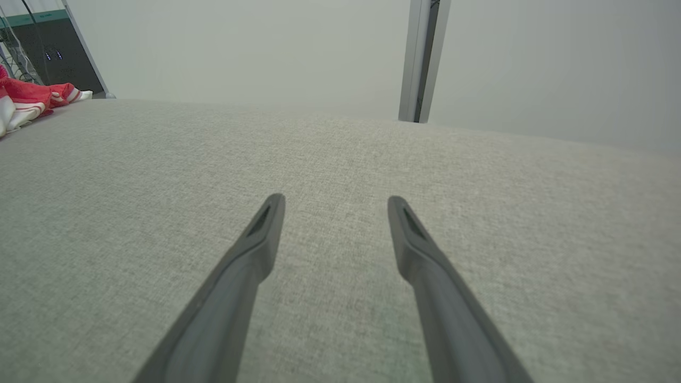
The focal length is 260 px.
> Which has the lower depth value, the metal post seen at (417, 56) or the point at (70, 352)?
The point at (70, 352) is closer.
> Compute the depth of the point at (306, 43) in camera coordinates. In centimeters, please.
55.6 cm, roughly.
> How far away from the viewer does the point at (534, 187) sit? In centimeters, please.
It's 17.5 cm away.
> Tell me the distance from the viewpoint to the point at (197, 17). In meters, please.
Roughly 0.605 m.
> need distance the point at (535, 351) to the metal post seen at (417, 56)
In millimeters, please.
About 533 mm.
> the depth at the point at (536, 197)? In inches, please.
6.5 in, roughly.
